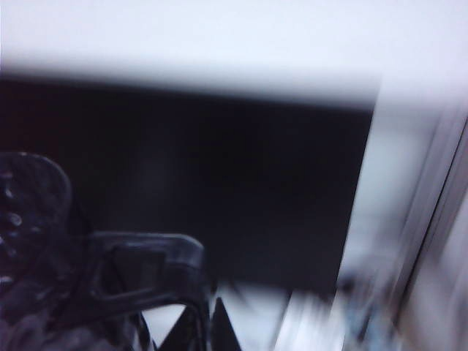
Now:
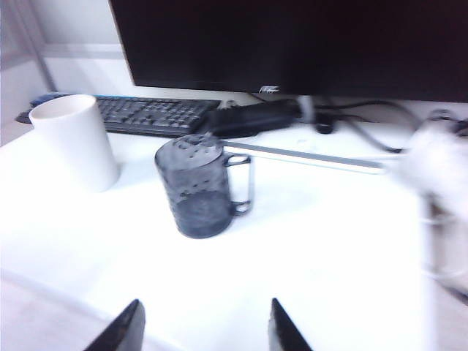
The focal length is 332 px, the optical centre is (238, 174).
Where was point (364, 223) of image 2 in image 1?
out of view
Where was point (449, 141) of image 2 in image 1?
[314, 316]
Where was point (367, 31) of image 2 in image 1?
[244, 245]
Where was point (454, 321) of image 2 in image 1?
out of view
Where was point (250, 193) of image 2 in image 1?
out of view
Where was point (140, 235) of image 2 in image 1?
out of view
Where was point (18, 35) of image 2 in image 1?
out of view
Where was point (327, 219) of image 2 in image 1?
out of view
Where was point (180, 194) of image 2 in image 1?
out of view
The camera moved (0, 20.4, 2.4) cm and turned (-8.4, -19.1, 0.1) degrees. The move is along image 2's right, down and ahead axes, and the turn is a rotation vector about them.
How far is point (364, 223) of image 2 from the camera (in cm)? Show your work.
In image 1: out of view, so can't triangulate
Estimated depth: about 38.3 cm
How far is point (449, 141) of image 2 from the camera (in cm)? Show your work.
In image 1: (314, 316)
Lens distortion: small
With the camera's turn undone = (314, 316) rotated by (8.4, 19.1, -0.1) degrees = (437, 277)
Parallax in y = 277 - 141 = 136 px
Pixels from centre = 277 - 174 = 103 px
Depth = (focal length * move down - pixels from centre * move ahead) / parallax = (332 * 20.4 - 103 * 2.4) / 136 = (6772.8 - 247.2) / 136 = 6525.6 / 136 = 48.0 cm
